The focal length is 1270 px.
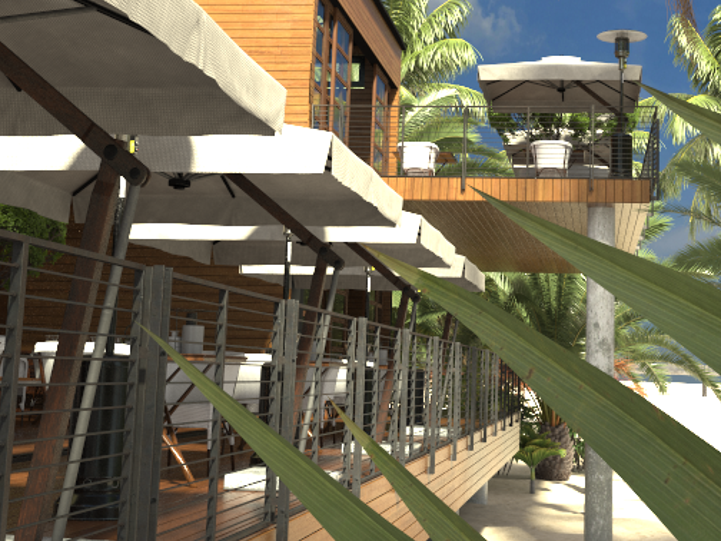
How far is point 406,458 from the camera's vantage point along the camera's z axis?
9.91 meters

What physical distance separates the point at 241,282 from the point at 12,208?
5.67 metres

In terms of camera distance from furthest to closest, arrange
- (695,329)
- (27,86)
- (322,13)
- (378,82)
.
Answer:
(378,82) > (322,13) > (27,86) > (695,329)

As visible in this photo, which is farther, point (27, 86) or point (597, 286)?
point (597, 286)

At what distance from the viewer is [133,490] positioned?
4.06 m

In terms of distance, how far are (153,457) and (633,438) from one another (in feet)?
13.0

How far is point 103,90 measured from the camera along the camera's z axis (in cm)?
561

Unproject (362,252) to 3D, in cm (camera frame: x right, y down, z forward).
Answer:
(2, -16, 1101)

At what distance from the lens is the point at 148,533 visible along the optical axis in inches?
156

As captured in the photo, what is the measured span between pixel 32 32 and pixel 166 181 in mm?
3644

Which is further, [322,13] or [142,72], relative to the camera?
[322,13]

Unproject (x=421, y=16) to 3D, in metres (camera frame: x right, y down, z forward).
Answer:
(2.06, -8.64, 42.65)

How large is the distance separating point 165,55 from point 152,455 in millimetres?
1966

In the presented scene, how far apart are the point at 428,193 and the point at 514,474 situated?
57.2 feet

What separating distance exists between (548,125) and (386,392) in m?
13.0

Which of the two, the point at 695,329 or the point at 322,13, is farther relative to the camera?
the point at 322,13

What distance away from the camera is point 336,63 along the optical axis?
19518 millimetres

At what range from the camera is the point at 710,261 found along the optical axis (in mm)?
13340

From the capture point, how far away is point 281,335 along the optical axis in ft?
19.1

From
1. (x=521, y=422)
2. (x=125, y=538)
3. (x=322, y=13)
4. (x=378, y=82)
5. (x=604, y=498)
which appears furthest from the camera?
(x=521, y=422)

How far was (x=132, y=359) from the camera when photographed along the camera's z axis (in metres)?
3.99

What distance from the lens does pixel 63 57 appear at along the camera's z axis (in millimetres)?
5398

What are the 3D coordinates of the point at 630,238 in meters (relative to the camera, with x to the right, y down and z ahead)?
(4.47, -0.53, 20.82)
